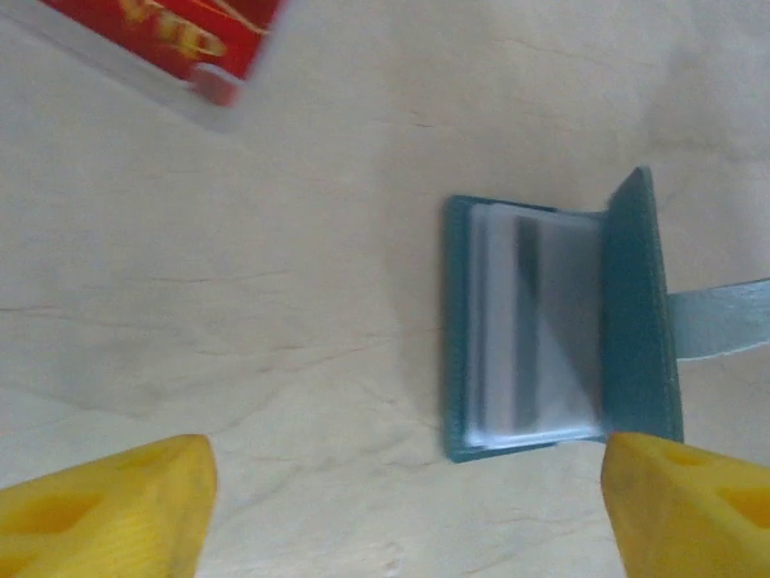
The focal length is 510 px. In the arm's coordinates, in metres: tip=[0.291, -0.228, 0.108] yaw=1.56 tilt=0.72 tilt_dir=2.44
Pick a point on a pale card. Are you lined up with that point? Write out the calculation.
Pale card: at (533, 334)
Spot straight below the gripper: (278, 395)
Gap right in the picture ~ 0.100 m
Gap up in the picture ~ 0.018 m
Picture right, in the arm's axes = (cos(yaw), sin(yaw)) = (cos(1.56), sin(1.56)) = (0.011, 1.000)
Picture up, in the arm's axes = (-sin(yaw), cos(yaw)) = (-1.000, 0.011)
Move = gap right * picture right + gap up * picture up = 0.100 * (0.011, 1.000) + 0.018 * (-1.000, 0.011) = (-0.017, 0.100) m
Goal = tip + move = (0.291, -0.228) + (-0.017, 0.100) = (0.274, -0.128) m
Distance to move = sqrt((-0.017)**2 + 0.100**2) = 0.101 m
Lined up (within 0.02 m)? 0.101 >= 0.02, so no
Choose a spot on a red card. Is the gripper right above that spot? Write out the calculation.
Red card: at (154, 7)
Spot straight below the gripper: (278, 395)
Gap right in the picture ~ -0.042 m
Gap up in the picture ~ 0.110 m
Picture right, in the arm's axes = (cos(yaw), sin(yaw)) = (cos(1.56), sin(1.56)) = (0.011, 1.000)
Picture up, in the arm's axes = (-sin(yaw), cos(yaw)) = (-1.000, 0.011)
Move = gap right * picture right + gap up * picture up = -0.042 * (0.011, 1.000) + 0.110 * (-1.000, 0.011) = (-0.110, -0.041) m
Goal = tip + move = (0.291, -0.228) + (-0.110, -0.041) = (0.181, -0.269) m
Distance to move = sqrt((-0.110)**2 + (-0.041)**2) = 0.117 m
Lined up (within 0.02 m)? 0.117 >= 0.02, so no
